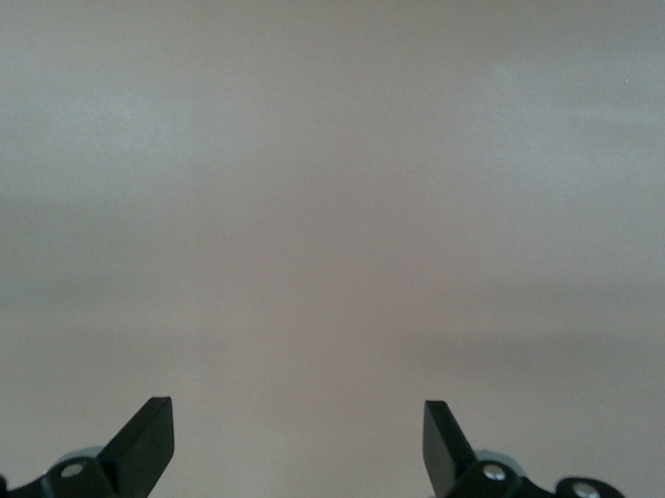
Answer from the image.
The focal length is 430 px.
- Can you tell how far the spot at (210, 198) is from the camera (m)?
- It's roughly 0.525 meters from the lens.
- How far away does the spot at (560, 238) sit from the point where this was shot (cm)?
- Close to 52.3 centimeters.
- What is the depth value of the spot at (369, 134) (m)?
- The spot at (369, 134) sits about 0.512 meters away.
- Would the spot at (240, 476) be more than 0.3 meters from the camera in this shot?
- Yes
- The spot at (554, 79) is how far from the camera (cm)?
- Roughly 49.9 centimeters from the viewpoint.
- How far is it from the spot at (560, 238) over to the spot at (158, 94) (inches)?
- It comes to 20.4 inches.
